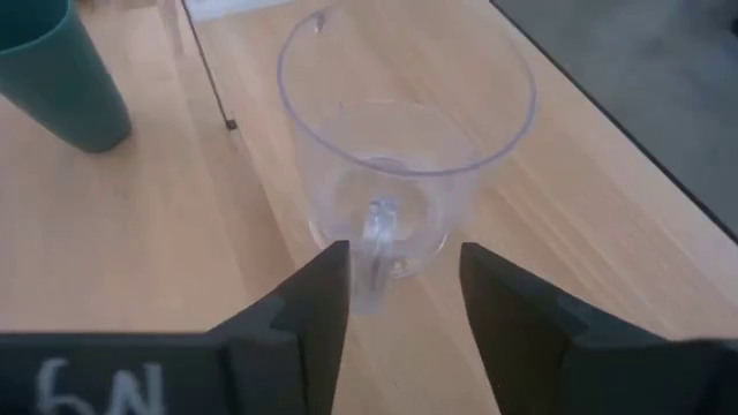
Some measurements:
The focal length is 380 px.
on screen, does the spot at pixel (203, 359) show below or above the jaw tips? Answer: below
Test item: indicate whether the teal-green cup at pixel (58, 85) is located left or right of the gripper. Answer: left
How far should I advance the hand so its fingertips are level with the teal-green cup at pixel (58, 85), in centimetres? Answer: 20.4
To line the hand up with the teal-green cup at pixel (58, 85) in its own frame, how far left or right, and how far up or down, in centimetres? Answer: left: 24.9, up: 4.4
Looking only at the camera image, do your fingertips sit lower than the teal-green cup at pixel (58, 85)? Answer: yes
